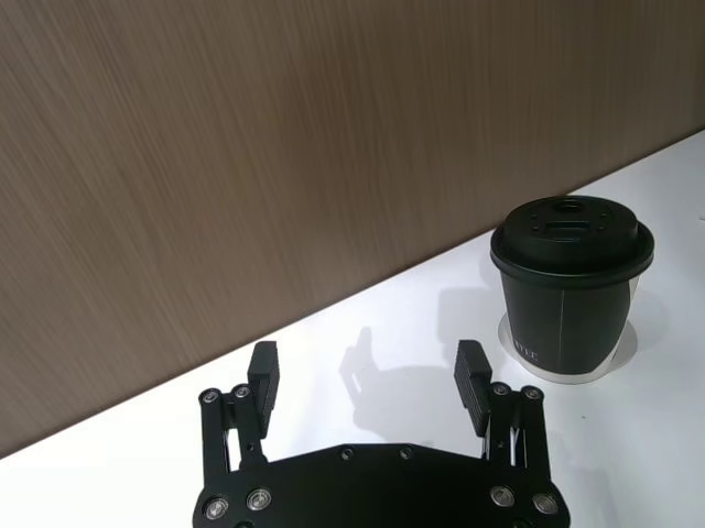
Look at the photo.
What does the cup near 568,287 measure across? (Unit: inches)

Roughly 3.4 in.

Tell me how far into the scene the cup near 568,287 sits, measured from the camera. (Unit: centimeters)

Roughly 23.1 cm.

